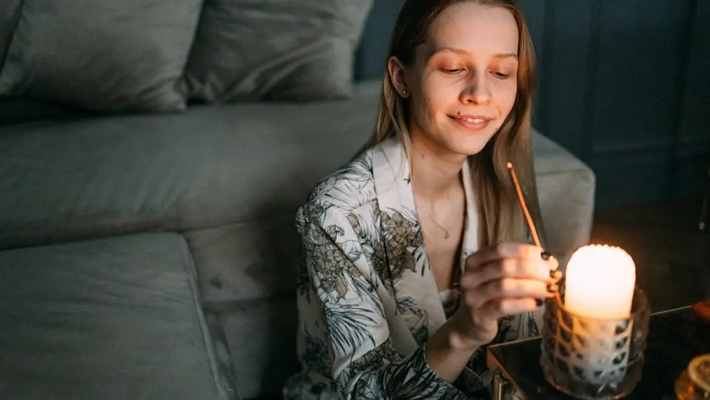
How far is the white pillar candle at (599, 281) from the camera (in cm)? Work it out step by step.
Edges: (599, 244), (599, 319)
Real size ≈ 7.0 cm
Size in the image = 319 - 244 = 75 px
Focal length ≈ 720 px
Depth = focal length × real size / size in the image = 720 × 7.0 / 75 = 67.2 cm
